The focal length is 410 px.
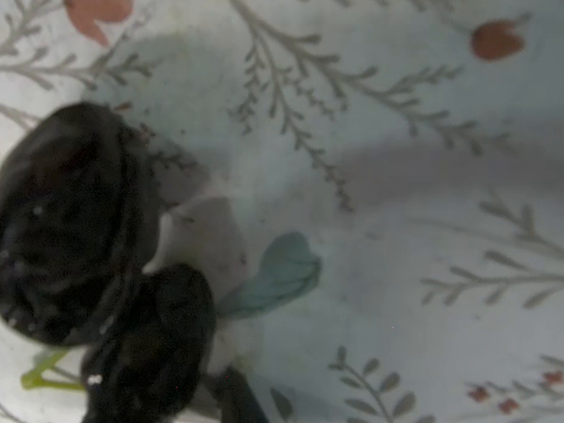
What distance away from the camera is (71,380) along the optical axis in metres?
0.095

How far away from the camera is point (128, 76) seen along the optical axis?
6.4 cm

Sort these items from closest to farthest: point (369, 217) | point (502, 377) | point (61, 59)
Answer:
1. point (61, 59)
2. point (369, 217)
3. point (502, 377)

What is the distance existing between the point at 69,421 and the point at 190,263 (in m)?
0.058

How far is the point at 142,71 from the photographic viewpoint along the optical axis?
2.51 inches

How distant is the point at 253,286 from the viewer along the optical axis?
0.087 metres

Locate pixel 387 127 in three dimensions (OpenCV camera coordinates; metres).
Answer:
(0.017, -0.014, 0.074)

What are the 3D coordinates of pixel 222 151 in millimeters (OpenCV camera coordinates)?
(-11, -10, 72)

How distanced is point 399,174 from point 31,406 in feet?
0.335

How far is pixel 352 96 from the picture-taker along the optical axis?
0.071 metres

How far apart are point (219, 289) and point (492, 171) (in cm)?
5.3

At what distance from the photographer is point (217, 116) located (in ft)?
0.227

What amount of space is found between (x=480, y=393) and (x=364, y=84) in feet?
0.229

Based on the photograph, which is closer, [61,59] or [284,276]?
[61,59]

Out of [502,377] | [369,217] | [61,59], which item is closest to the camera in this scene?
[61,59]

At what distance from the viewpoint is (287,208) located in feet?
0.259

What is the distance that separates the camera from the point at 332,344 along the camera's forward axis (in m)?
0.095

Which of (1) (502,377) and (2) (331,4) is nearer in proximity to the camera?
(2) (331,4)

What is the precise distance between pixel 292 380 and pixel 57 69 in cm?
8.0

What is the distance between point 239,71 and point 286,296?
4.4 centimetres

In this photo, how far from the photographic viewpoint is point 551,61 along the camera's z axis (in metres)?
0.072

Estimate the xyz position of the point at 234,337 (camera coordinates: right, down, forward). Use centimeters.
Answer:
(-1.1, 2.6, 9.2)

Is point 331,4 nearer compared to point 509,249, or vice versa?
point 331,4
